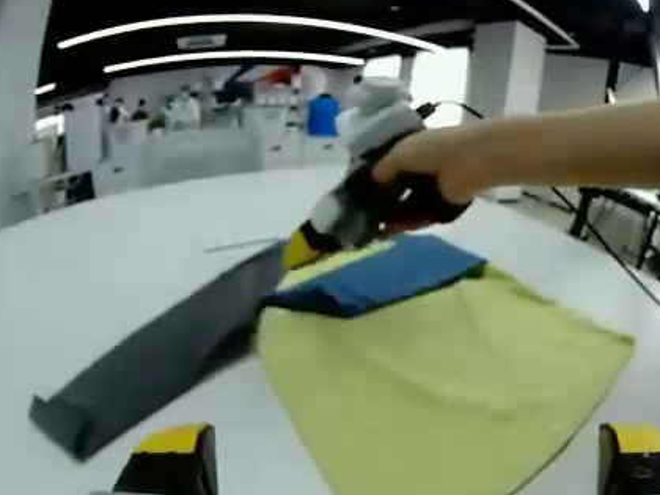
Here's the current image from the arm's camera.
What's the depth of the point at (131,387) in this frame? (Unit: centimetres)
24 cm
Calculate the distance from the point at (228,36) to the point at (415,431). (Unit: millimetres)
6958 mm
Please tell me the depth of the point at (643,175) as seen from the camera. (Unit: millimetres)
147 mm
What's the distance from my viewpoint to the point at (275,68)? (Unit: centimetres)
597 cm
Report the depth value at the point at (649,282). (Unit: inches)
17 in
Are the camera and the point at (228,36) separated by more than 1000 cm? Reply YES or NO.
NO
